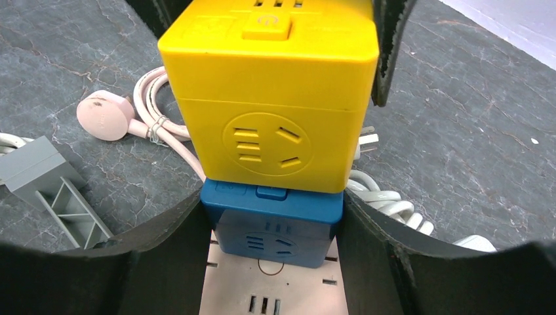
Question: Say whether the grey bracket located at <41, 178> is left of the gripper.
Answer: yes

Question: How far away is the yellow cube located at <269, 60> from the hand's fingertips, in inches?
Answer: about 3.5 inches

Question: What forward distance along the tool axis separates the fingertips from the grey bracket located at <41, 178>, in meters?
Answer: about 0.019 meters

